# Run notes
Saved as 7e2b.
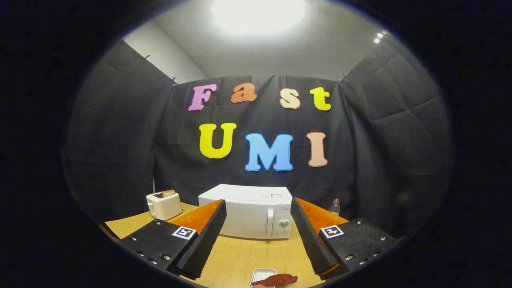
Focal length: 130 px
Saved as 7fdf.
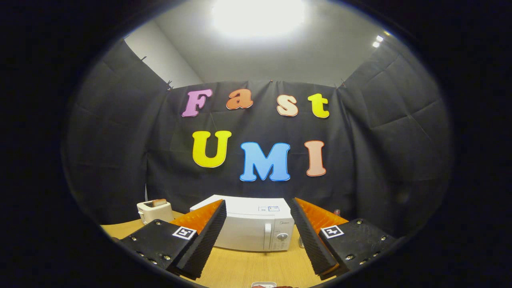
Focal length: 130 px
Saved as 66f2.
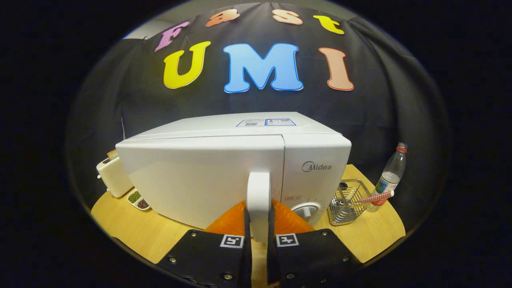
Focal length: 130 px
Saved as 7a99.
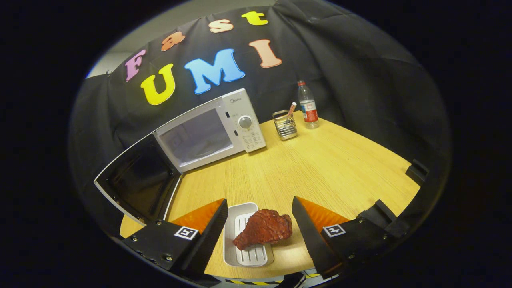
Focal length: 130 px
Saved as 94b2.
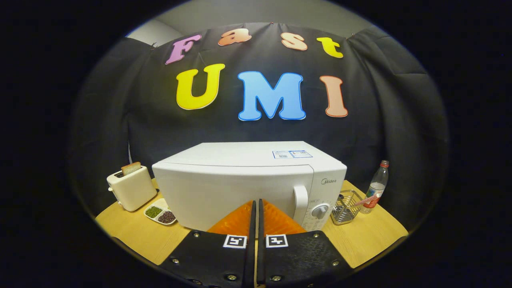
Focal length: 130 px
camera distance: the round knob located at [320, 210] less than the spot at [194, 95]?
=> Yes
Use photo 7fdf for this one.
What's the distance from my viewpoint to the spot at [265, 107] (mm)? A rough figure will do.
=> 989
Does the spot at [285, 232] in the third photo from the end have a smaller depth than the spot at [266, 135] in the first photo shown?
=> Yes
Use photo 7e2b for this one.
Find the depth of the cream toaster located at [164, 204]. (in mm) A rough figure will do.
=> 497
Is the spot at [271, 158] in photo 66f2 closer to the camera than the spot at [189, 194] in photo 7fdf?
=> Yes
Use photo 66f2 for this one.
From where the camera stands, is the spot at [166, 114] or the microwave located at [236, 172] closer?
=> microwave located at [236, 172]
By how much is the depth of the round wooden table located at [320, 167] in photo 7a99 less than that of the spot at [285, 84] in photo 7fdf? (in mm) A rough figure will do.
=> 795
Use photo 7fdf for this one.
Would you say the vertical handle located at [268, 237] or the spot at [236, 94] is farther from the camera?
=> spot at [236, 94]
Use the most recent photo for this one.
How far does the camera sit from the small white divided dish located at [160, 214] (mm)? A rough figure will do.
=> 301
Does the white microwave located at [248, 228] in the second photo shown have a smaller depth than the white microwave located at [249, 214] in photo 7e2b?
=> Yes
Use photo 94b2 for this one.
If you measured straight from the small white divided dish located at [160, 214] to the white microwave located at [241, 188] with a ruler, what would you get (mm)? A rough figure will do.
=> 383
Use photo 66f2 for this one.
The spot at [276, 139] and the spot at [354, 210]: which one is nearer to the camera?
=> spot at [276, 139]
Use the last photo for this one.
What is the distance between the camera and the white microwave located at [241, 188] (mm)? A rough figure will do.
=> 201
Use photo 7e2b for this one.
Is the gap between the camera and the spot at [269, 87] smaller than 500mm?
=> No
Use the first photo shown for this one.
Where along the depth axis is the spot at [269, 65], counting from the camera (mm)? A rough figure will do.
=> 1910
